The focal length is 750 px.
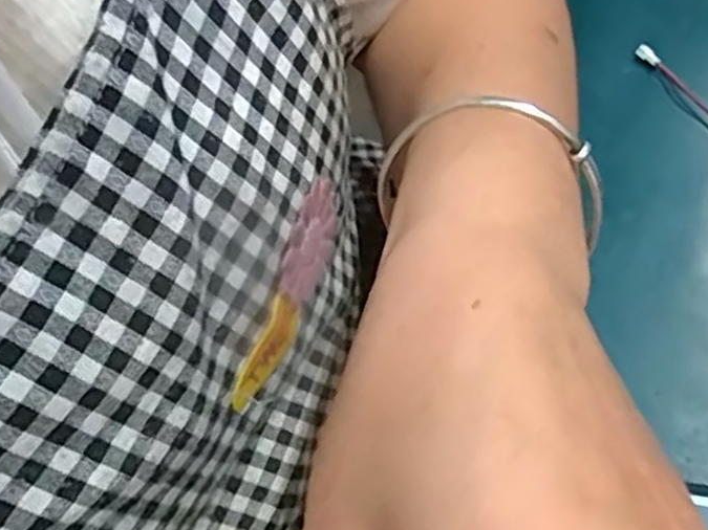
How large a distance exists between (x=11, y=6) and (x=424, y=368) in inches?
4.42

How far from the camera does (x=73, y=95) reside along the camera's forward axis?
16.8cm

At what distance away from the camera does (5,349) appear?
0.170 meters

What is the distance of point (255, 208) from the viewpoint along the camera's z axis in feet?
0.681

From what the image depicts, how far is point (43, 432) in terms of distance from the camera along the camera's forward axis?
17.6 cm

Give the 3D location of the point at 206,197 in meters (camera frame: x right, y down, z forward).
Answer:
(-0.037, -0.018, 0.197)

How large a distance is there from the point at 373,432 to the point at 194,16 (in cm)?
11.5

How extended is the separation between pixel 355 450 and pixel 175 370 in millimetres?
74

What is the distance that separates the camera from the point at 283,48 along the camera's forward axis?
213mm

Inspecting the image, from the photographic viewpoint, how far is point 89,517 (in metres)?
0.191

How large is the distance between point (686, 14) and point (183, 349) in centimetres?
33.3

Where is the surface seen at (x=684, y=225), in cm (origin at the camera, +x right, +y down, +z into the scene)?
(15.9, -1.9, 34.2)

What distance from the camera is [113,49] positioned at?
17.3 centimetres

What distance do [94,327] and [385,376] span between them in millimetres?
76

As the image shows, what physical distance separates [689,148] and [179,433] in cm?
28.0

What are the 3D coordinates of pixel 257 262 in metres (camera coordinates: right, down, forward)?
(-0.026, -0.001, 0.214)

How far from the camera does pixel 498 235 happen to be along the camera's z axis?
0.160 metres

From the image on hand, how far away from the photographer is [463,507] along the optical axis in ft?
0.390
